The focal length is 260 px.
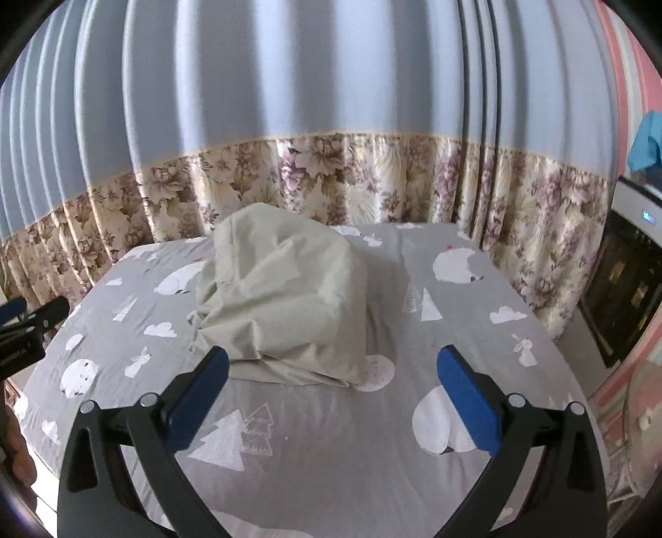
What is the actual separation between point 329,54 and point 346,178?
0.367 meters

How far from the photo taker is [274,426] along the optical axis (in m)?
0.236

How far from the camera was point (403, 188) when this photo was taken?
2.096ft

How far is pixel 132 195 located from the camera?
64.1 centimetres

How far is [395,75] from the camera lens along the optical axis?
458mm

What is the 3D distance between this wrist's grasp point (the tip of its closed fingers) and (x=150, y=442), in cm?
9.9

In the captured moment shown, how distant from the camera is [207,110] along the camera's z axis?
1.627 ft

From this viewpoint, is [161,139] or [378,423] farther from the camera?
[161,139]

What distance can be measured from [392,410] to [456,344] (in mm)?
135

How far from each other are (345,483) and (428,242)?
0.512 metres

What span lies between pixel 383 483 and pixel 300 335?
0.174 m

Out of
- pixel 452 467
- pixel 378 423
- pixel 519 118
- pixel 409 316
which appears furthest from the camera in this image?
pixel 519 118

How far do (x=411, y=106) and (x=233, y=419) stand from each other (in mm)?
741

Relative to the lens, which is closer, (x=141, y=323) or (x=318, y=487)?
(x=318, y=487)

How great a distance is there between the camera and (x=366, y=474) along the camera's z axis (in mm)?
186

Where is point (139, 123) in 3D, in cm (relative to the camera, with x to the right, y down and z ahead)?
(-54.1, -41.8, 47.1)

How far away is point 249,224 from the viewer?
360 millimetres

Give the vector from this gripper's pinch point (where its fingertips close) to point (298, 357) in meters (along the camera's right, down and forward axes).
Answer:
(-0.036, 0.052, 0.125)

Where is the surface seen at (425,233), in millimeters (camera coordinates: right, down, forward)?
(234, -96, 602)

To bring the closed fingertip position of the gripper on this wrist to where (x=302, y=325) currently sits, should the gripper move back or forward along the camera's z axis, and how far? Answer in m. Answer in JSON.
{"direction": "forward", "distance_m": 0.126}

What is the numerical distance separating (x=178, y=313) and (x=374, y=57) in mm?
704

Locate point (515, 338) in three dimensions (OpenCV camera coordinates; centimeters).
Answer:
(27.8, 10.0, 30.4)

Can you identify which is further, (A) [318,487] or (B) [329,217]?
(B) [329,217]

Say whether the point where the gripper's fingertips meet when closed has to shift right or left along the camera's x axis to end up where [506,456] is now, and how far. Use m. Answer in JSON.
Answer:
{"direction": "right", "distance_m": 0.045}

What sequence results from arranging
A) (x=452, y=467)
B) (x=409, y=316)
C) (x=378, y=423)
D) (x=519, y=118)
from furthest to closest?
(x=519, y=118) > (x=409, y=316) > (x=378, y=423) > (x=452, y=467)

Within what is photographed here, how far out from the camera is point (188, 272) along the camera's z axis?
1.670 ft

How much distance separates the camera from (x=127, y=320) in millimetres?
376
